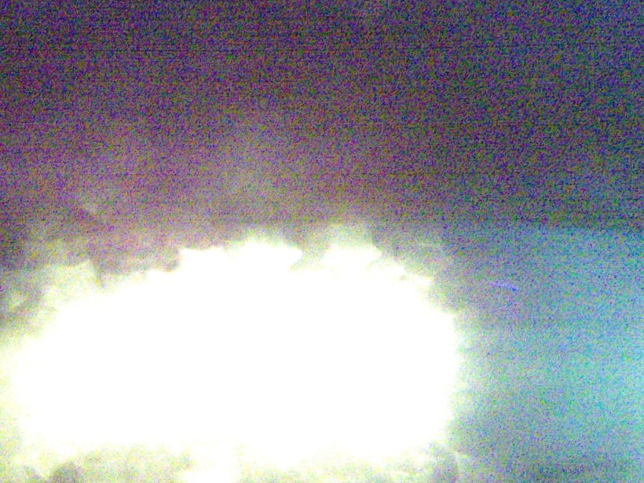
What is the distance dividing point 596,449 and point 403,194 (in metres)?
13.1

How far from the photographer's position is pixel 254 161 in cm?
1574

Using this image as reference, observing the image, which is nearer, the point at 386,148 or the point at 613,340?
the point at 613,340

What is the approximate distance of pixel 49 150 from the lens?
1292 centimetres

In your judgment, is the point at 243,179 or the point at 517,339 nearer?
the point at 517,339

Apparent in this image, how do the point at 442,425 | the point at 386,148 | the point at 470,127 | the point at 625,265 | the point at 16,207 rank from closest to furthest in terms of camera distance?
the point at 442,425
the point at 625,265
the point at 16,207
the point at 386,148
the point at 470,127

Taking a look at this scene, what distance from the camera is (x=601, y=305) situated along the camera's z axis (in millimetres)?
5727

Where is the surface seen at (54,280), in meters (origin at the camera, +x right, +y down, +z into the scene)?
(-3.79, 0.52, 10.48)

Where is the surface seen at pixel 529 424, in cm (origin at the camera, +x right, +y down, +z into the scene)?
(127, 111, 510)

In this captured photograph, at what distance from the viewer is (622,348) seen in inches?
225

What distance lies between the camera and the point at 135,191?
42.7 ft

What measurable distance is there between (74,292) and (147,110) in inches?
296

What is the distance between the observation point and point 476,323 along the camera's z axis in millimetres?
4840

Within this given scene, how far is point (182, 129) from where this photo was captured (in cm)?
1458

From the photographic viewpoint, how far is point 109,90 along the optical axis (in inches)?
540

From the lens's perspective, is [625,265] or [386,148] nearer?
[625,265]

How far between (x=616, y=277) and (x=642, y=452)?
1196 millimetres

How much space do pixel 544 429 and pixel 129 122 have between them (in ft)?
39.6

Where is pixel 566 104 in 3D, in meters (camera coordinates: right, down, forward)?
(5.15, -2.84, 18.03)

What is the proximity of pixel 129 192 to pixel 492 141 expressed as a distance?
7880mm

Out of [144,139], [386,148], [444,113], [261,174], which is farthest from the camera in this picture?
[444,113]

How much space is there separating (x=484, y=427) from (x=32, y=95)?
1251cm

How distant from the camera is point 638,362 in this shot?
19.0 feet
